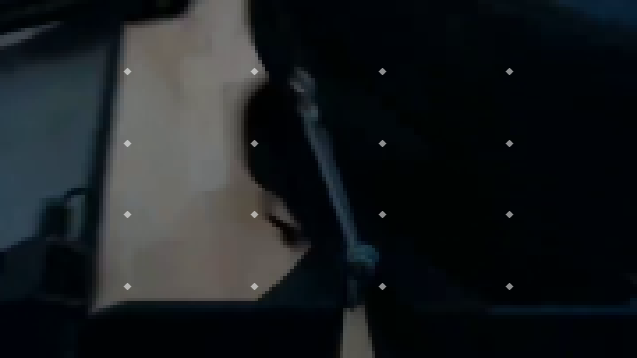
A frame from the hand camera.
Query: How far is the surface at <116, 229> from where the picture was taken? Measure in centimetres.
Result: 28.1 cm
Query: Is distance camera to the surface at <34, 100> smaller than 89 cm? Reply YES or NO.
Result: YES
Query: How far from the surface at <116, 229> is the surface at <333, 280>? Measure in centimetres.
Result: 27.9 cm
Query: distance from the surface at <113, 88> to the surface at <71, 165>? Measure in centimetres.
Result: 10.7 cm
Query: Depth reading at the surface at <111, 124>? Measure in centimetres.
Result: 34.8 cm
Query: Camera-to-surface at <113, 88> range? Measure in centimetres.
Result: 37.9 cm
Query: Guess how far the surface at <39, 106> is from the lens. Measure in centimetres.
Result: 37.8 cm
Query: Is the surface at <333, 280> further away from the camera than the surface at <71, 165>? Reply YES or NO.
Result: NO
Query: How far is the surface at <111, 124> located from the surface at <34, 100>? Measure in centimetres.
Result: 12.5 cm
